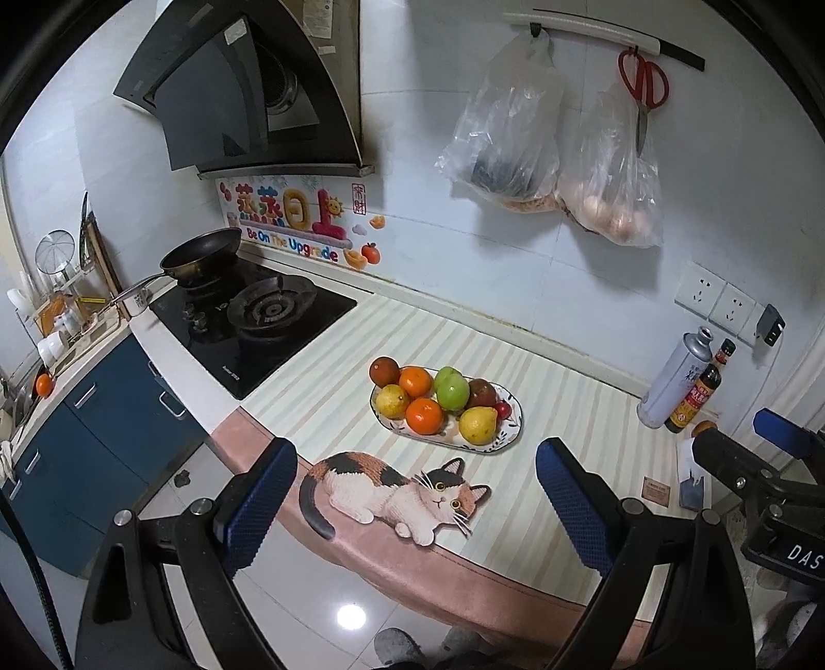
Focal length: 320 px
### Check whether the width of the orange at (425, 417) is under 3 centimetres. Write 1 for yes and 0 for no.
0

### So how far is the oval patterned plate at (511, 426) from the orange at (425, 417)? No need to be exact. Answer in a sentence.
A string stretched from the oval patterned plate at (511, 426) to the orange at (425, 417) would measure 16 centimetres.

